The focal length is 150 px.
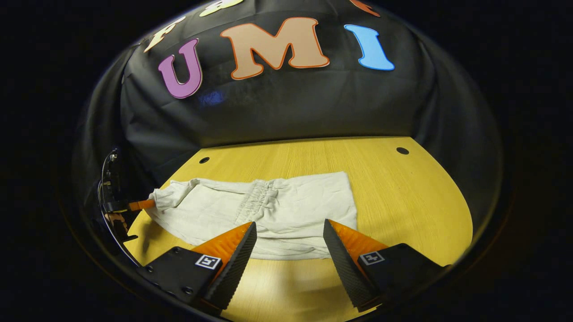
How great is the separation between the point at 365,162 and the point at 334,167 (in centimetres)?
11.4

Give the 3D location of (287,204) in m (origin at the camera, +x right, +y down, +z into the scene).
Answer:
(0.001, 0.103, 0.316)

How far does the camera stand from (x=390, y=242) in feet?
0.63

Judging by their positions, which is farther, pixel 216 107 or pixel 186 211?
pixel 216 107

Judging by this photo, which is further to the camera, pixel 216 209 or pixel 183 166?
pixel 183 166

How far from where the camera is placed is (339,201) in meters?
0.28

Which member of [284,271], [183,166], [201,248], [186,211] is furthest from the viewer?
[183,166]

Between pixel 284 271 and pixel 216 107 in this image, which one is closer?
pixel 284 271

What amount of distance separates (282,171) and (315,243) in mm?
298

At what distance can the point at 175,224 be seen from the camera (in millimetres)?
289

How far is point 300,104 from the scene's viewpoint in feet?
1.69

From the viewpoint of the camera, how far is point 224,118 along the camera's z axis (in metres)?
0.57

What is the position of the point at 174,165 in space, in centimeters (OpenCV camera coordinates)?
(-60.9, 0.5, 60.3)

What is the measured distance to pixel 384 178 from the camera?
0.35m

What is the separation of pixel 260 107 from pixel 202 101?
285mm

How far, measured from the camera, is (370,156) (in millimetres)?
457

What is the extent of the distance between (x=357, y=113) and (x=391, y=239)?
519 mm

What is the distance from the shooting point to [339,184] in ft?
1.05

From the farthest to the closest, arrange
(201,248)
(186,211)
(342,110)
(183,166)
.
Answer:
(183,166) → (342,110) → (186,211) → (201,248)

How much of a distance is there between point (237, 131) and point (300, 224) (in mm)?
541

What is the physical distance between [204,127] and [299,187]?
574mm

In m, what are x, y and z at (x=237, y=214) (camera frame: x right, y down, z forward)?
(-0.109, 0.123, 0.281)

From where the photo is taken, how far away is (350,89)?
0.44 m
